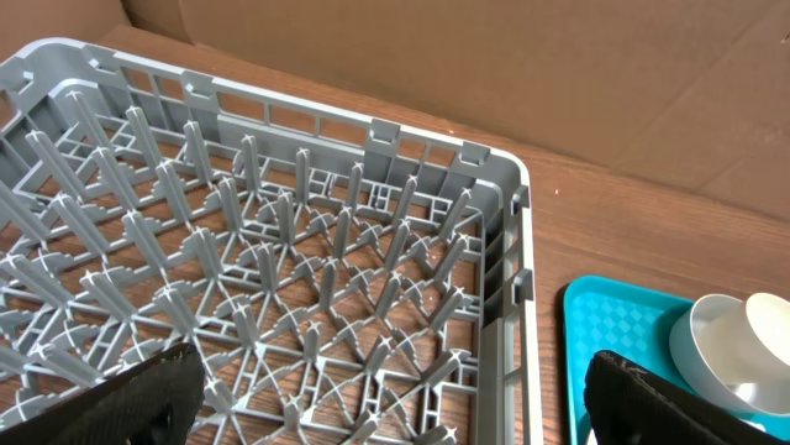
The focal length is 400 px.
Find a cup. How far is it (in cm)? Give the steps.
Pixel: (744, 339)
Edge pixels: (743, 302), (743, 382)
Span in the image = 382 - 302 = 80 px
Real span: about 8.0 cm
Distance = focal length * real span / span in the image = 400 * 8.0 / 80 = 40.0 cm
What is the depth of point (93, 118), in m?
0.42
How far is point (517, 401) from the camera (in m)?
0.32
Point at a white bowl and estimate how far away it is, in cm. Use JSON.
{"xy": [749, 397], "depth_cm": 38.8}
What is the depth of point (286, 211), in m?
0.36
